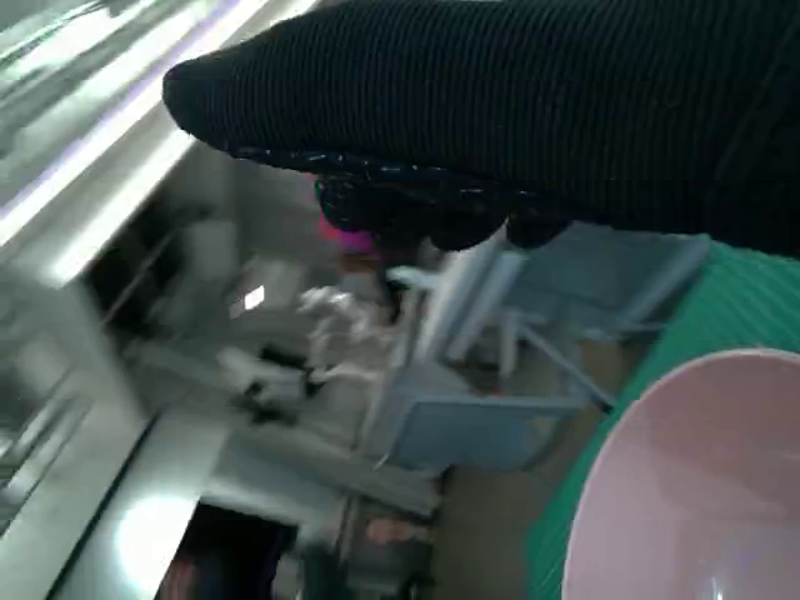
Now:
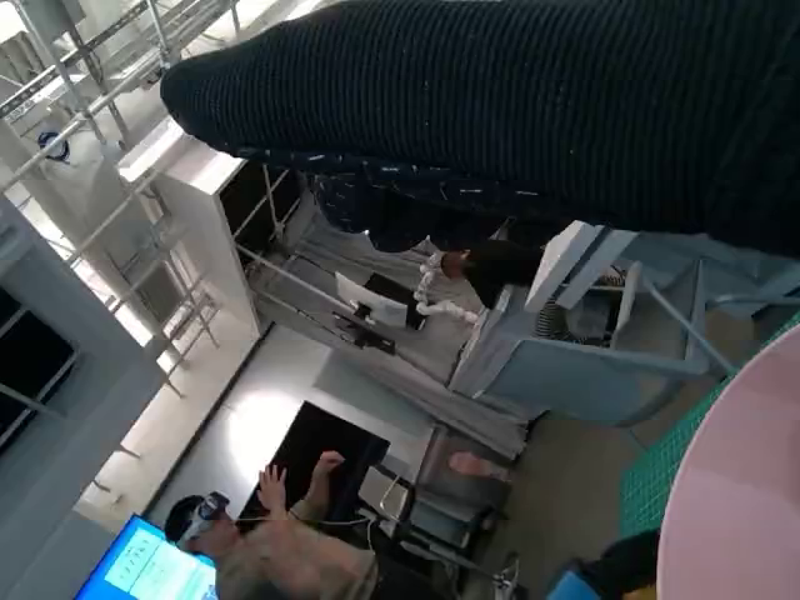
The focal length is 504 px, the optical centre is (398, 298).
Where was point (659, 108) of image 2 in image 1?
on the gripper
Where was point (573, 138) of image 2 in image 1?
on the gripper
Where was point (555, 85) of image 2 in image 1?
on the gripper
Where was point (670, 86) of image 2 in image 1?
on the gripper
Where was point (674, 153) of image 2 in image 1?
on the gripper
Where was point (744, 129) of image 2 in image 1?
on the gripper
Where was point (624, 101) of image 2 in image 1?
on the gripper
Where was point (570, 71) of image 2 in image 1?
on the gripper
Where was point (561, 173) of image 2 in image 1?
on the gripper
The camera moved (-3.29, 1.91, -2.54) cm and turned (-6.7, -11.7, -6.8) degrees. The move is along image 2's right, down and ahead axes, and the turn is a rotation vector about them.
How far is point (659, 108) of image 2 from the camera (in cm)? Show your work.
In image 1: it moves with the camera, so can't triangulate
Depth by eye: about 6.1 cm
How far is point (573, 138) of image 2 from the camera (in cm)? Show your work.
In image 1: it moves with the camera, so can't triangulate
Depth by eye: about 6.6 cm
